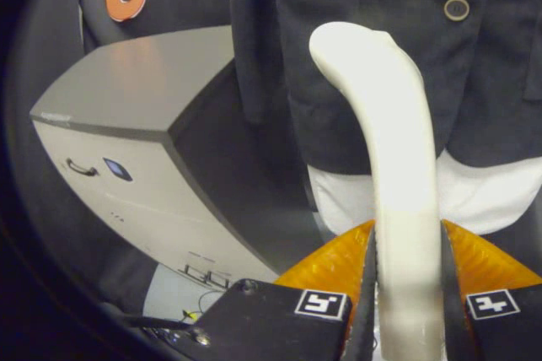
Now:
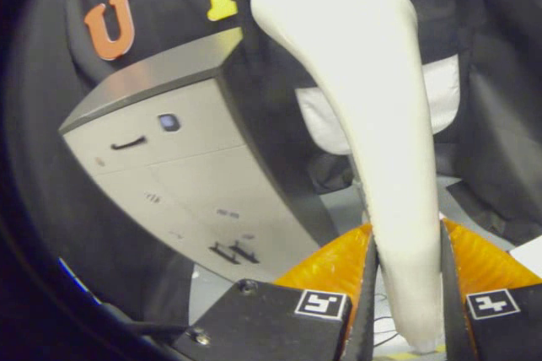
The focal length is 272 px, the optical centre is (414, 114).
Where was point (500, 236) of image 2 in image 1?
hidden
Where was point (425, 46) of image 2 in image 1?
[524, 133]
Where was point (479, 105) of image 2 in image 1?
hidden
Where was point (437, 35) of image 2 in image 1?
out of view
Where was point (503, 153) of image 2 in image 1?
[533, 223]
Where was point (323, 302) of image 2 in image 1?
on the gripper
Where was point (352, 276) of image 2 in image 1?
on the gripper
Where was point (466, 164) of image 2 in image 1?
hidden
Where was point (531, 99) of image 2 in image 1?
out of view
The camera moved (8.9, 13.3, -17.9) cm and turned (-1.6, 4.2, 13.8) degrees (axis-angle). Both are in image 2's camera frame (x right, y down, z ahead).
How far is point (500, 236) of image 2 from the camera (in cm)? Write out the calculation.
In image 1: hidden, so can't triangulate
Depth ≈ 108.9 cm
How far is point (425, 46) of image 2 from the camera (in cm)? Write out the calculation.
In image 1: (524, 133)
Lens distortion: too large to triangulate
Depth ≈ 49.0 cm
